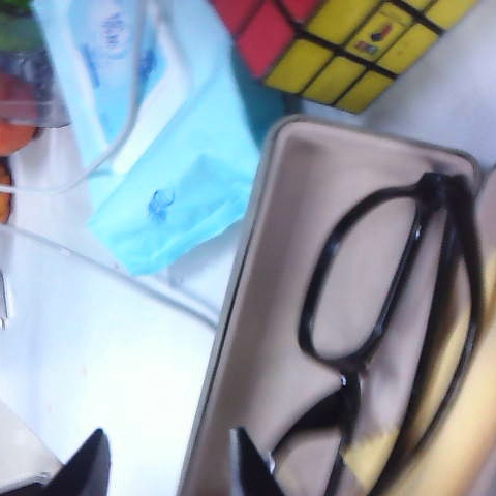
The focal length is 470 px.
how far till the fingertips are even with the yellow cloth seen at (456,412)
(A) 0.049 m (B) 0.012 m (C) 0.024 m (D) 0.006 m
(C) 0.024 m
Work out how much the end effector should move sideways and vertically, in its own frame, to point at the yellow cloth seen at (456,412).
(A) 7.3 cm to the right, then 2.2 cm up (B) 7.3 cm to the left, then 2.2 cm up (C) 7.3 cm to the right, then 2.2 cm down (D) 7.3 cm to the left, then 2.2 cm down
(C) 7.3 cm to the right, then 2.2 cm down
